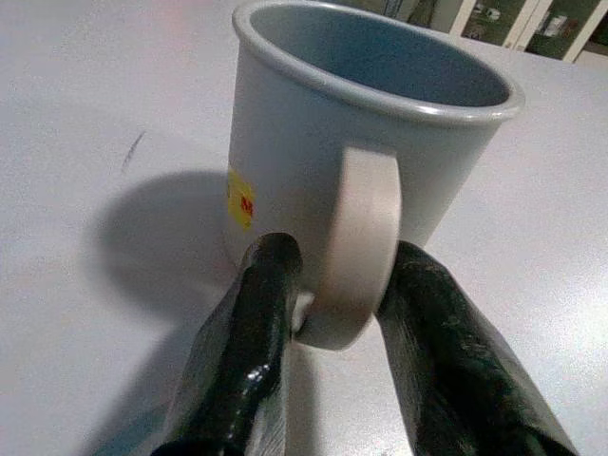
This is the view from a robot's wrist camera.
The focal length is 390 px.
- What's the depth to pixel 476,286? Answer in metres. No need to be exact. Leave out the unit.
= 0.17
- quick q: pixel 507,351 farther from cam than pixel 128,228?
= No.
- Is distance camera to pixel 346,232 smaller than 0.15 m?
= Yes.
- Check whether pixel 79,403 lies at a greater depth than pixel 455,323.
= Yes.
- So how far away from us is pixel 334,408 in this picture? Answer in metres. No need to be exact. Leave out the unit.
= 0.11
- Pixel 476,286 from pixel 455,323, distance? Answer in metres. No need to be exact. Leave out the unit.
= 0.11
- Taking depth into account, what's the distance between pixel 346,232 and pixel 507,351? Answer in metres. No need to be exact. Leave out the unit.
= 0.04
